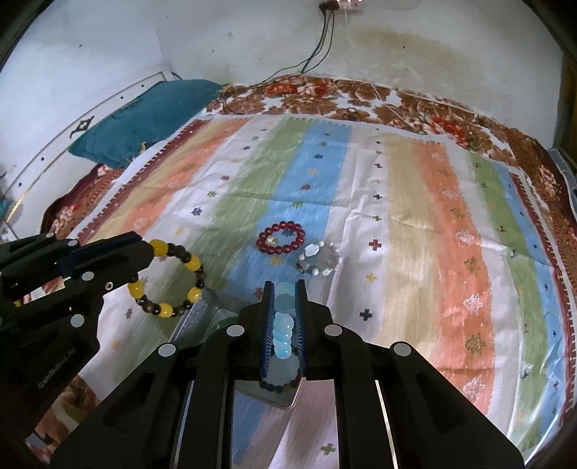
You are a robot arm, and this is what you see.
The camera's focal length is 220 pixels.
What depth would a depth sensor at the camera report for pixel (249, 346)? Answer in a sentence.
The distance from the camera to pixel (249, 346) is 7.2 centimetres.

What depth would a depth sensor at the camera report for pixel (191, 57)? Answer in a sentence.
The distance from the camera to pixel (191, 57) is 79.7 centimetres.

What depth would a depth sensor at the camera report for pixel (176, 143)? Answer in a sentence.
The distance from the camera to pixel (176, 143) is 63.9 centimetres.

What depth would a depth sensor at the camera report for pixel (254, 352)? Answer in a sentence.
The distance from the camera to pixel (254, 352) is 6.9 centimetres.

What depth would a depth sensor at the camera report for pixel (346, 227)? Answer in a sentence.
The distance from the camera to pixel (346, 227) is 35.1 centimetres.

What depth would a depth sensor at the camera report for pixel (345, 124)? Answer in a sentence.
The distance from the camera to pixel (345, 124) is 60.7 centimetres.

